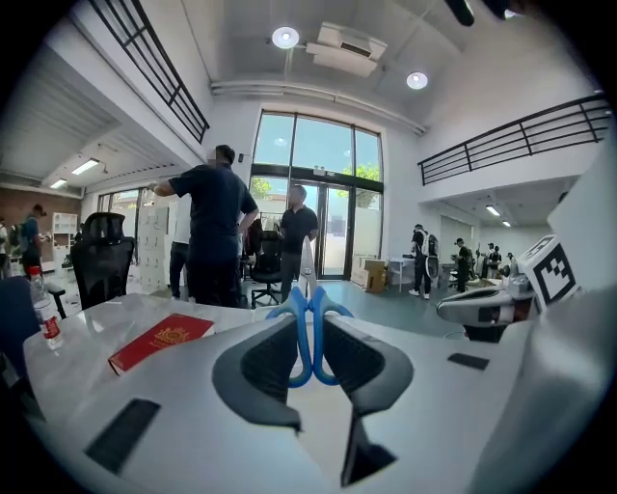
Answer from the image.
Q1. Work out how far pixel column 373, row 308 is from the camera's viewpoint. No need to be exact.
A1. 2.1 m

Q2. Depth reading at pixel column 226, row 317? No need to be exact.
A2. 0.5 m

Q3. Pixel column 401, row 155 and pixel column 230, row 135: which of them is farther from the lens?
A3. pixel column 401, row 155

Q4. Compute the depth of pixel column 237, row 260 in camera coordinates. No need to be exact.
A4. 1.1 m

Q5. Camera-to-pixel column 252, row 168 range? No need to be exact.
A5. 2.9 m

